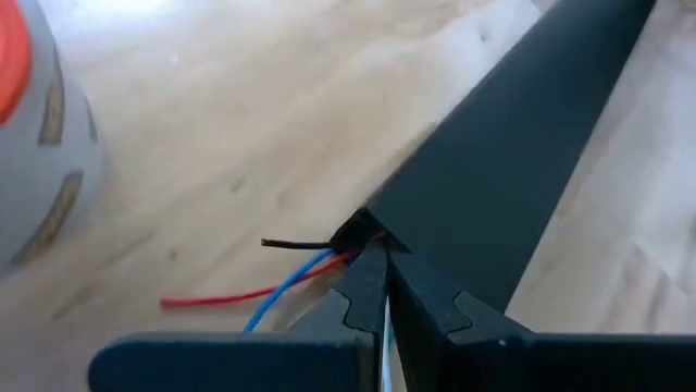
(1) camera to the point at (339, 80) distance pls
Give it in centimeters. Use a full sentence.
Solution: Along the camera's viewing axis, the point at (339, 80) is 18.9 centimeters out.
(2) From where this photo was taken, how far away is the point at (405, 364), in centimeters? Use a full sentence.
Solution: Measured from the camera, the point at (405, 364) is 8.3 centimeters away.
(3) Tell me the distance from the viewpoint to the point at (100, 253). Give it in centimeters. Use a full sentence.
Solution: Seen from the camera, the point at (100, 253) lies at a depth of 12.2 centimeters.
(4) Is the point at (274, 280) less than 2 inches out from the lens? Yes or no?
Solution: No.
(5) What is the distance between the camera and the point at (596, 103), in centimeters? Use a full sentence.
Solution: The camera sees the point at (596, 103) at a depth of 24.8 centimeters.
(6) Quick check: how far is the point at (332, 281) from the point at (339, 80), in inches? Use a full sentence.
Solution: The real-world distance between the point at (332, 281) and the point at (339, 80) is approximately 4.2 inches.
